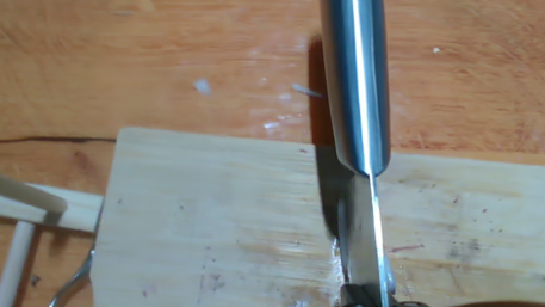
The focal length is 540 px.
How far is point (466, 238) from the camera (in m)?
0.27
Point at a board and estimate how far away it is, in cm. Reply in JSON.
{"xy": [215, 253], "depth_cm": 26.7}
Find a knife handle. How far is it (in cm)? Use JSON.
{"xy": [361, 102], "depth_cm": 18.2}
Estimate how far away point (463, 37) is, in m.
0.31
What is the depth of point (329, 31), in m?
0.19
